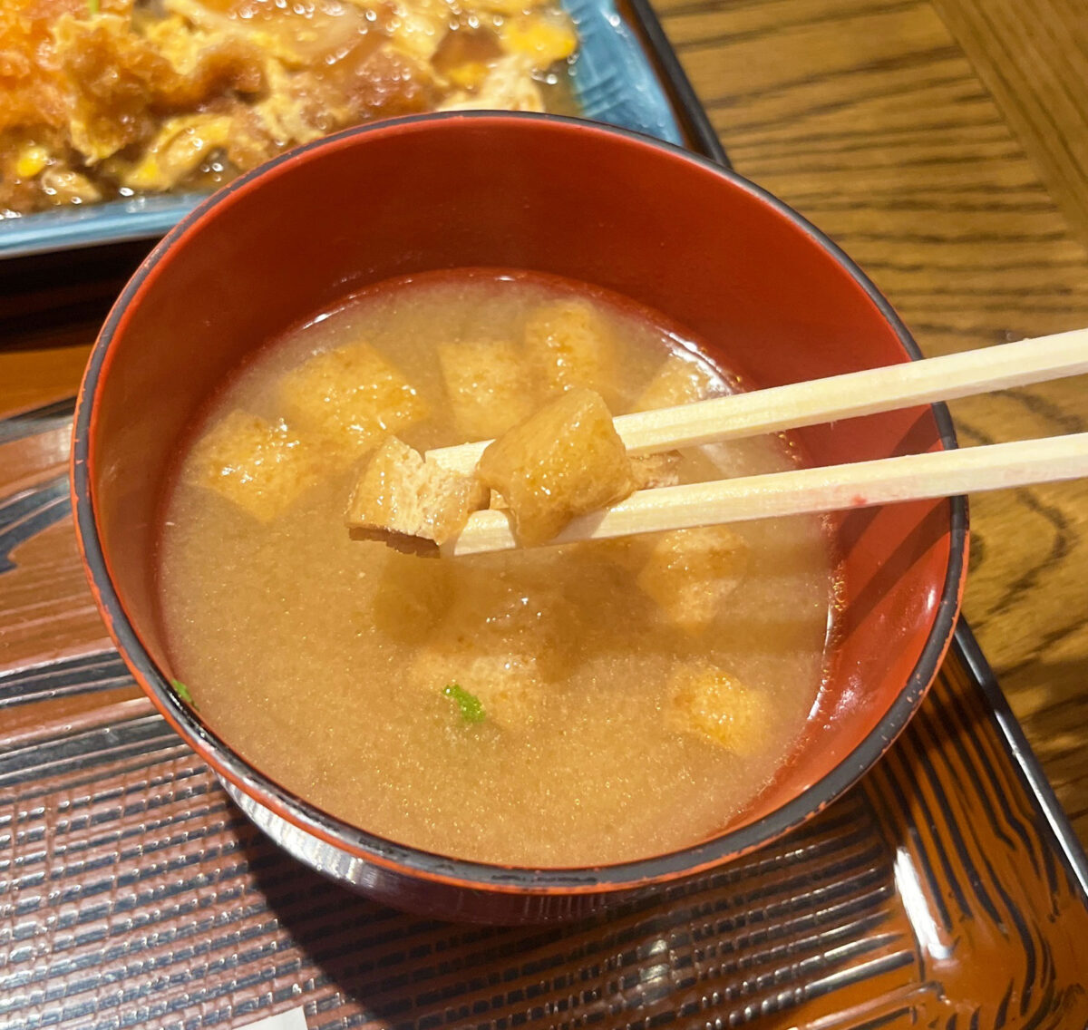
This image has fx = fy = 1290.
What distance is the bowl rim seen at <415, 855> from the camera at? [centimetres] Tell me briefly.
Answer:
Roughly 13.7 cm.
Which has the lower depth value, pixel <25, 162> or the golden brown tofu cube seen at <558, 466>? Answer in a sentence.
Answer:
That's the golden brown tofu cube seen at <558, 466>.
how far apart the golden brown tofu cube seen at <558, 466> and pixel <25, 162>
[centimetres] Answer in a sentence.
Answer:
The distance is about 13.5 cm.
